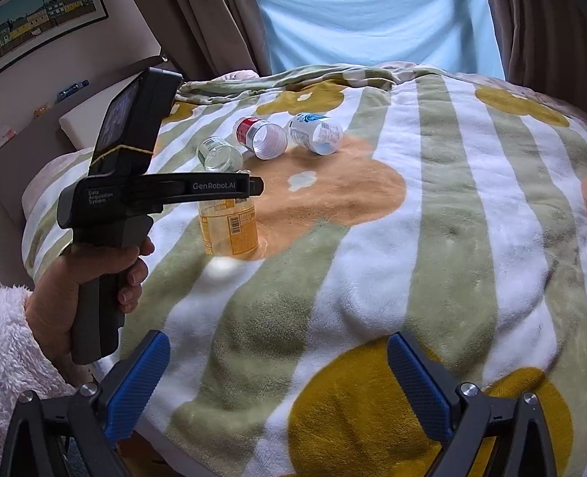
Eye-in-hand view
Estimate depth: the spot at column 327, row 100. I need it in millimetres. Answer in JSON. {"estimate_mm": 568}
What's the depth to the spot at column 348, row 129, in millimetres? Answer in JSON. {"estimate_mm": 441}
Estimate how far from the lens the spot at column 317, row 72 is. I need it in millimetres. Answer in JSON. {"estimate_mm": 667}
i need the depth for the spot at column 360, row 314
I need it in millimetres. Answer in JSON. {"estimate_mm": 176}
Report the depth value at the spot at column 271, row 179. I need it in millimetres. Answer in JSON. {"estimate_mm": 373}
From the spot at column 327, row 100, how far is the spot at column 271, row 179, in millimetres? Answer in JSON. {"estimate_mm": 337}
